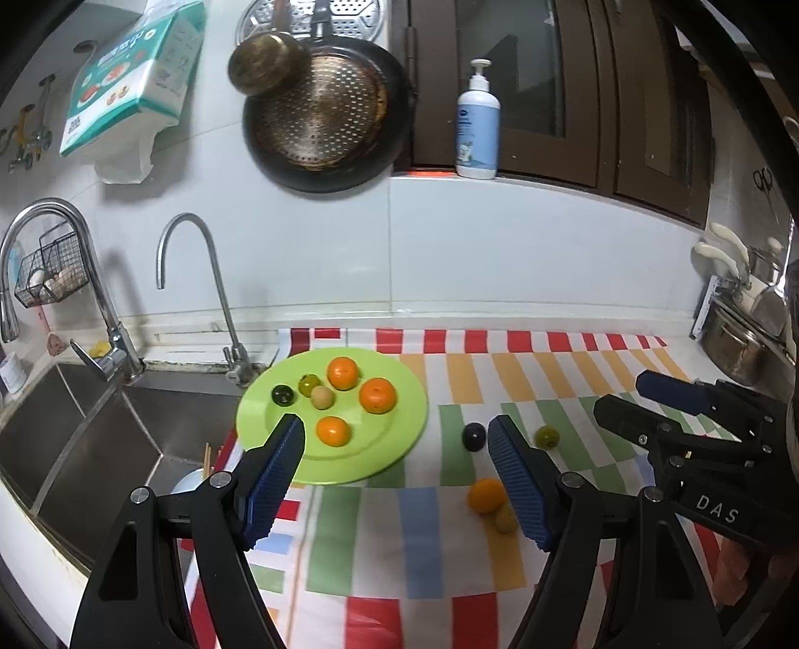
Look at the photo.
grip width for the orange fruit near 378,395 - 4 cm
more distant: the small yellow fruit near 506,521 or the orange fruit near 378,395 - the orange fruit
